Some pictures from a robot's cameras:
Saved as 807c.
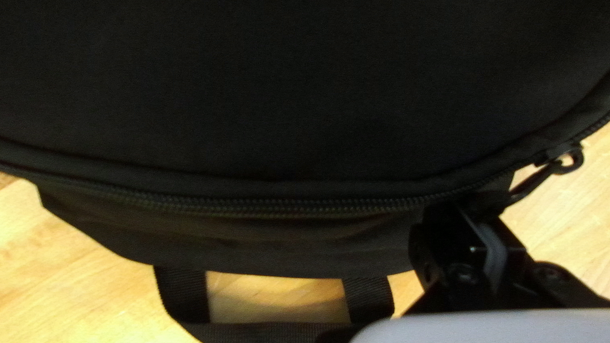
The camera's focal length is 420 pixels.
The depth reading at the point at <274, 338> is 8 inches.
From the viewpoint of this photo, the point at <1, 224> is 9 inches away.
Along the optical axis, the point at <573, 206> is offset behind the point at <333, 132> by 6 inches.
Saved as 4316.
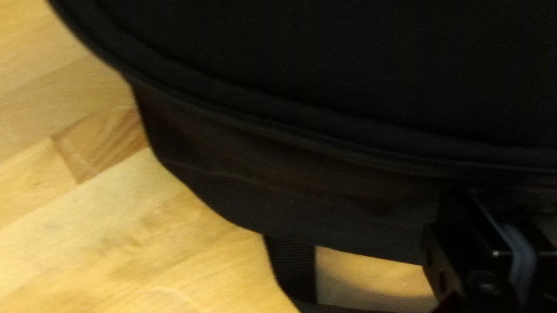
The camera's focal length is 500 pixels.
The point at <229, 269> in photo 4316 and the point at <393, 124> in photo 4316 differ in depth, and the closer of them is the point at <393, 124> in photo 4316.
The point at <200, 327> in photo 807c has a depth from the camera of 8 inches.
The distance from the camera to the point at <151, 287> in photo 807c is 9 inches.
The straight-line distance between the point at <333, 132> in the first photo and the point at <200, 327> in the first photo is 5 inches.
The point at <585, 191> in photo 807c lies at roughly 11 inches from the camera.
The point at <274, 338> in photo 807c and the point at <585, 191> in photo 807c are 9 inches apart.
